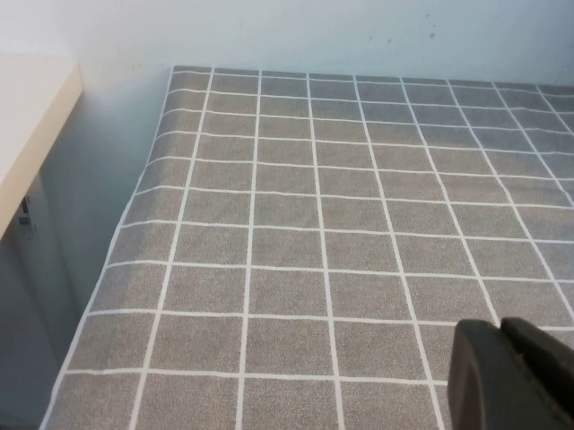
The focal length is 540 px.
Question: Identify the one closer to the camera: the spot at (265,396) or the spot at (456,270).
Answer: spot at (265,396)

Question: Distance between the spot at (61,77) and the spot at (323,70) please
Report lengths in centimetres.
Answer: 27.0

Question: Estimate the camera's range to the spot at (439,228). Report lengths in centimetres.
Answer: 39.4

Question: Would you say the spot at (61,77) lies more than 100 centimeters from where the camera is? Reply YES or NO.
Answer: NO

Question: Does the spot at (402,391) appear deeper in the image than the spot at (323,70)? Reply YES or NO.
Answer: NO

